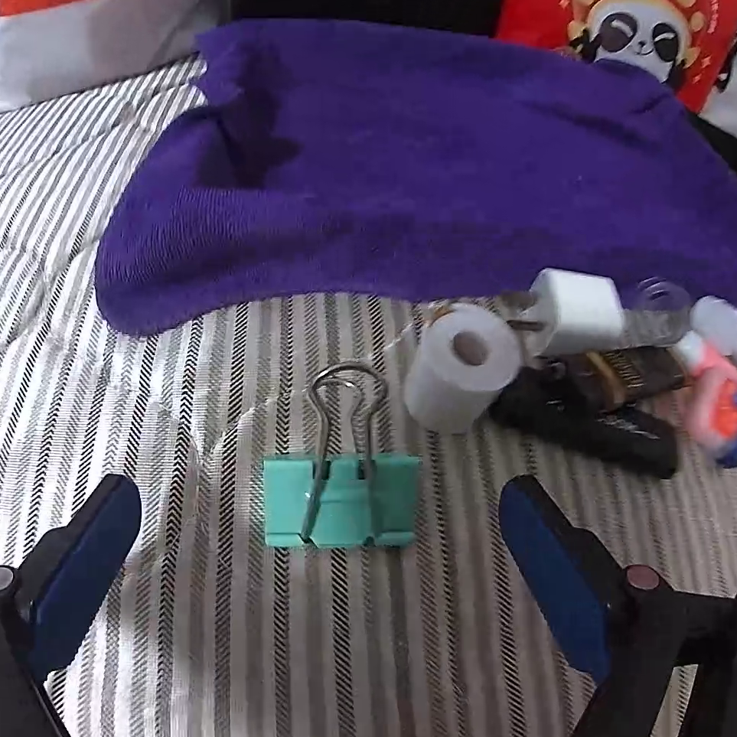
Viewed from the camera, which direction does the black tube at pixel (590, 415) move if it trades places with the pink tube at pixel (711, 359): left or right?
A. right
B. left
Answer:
A. right
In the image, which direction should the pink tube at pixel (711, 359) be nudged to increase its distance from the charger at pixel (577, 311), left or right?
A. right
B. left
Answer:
A. right
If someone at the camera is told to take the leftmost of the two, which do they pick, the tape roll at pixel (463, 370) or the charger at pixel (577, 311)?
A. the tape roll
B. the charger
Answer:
A. the tape roll
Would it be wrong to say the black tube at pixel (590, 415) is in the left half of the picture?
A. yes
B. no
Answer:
A. yes
